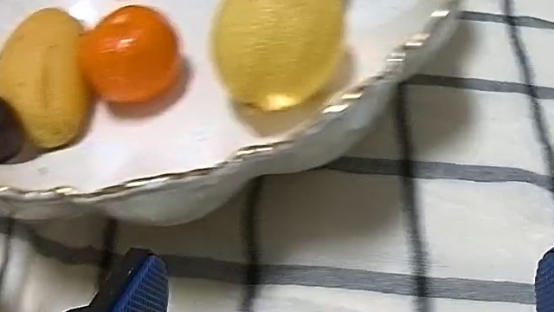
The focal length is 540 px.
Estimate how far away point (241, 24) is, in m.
0.197
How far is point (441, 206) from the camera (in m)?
0.203
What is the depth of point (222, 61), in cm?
20.3
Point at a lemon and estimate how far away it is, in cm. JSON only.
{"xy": [277, 30], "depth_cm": 19.5}
